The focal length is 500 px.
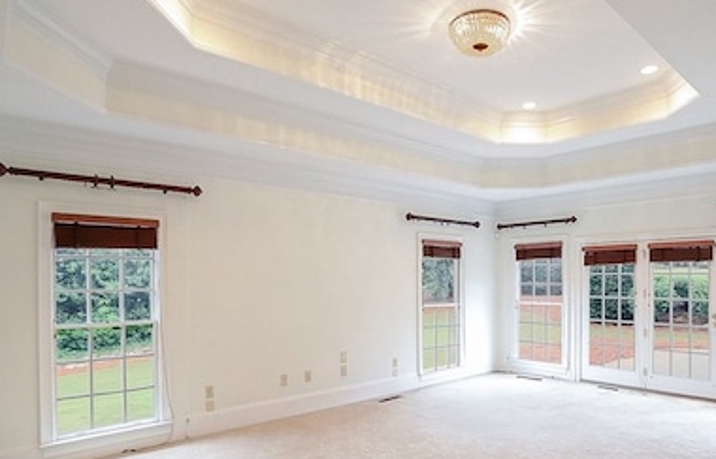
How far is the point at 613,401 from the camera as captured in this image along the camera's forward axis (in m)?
5.14

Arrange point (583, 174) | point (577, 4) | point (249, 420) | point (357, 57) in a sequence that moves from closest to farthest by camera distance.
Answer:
1. point (577, 4)
2. point (357, 57)
3. point (249, 420)
4. point (583, 174)

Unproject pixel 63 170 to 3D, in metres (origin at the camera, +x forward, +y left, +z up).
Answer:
(4.03, 2.21, 0.42)

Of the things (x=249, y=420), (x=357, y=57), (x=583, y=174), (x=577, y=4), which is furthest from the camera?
(x=583, y=174)

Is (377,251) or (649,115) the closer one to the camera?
(649,115)

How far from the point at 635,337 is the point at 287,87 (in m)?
4.94

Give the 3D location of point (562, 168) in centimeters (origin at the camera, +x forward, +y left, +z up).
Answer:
(581, -241, 70)

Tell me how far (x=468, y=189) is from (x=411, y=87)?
2054mm

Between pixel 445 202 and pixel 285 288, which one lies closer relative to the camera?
pixel 285 288

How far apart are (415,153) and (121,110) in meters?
2.81

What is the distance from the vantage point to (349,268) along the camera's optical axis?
5584mm

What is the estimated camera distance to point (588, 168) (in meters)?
5.60

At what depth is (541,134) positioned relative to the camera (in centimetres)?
520

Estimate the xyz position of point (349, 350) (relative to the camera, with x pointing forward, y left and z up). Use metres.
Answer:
(5.48, 0.08, -1.37)

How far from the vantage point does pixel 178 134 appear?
4.09 m

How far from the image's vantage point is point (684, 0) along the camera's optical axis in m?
2.51

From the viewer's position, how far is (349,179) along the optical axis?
548cm

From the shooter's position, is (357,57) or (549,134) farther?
(549,134)

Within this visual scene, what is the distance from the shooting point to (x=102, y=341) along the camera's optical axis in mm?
4084

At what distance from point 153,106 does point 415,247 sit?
11.2 feet

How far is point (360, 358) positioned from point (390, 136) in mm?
2456

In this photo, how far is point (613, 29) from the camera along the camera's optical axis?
331cm

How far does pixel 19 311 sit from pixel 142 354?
3.01 ft
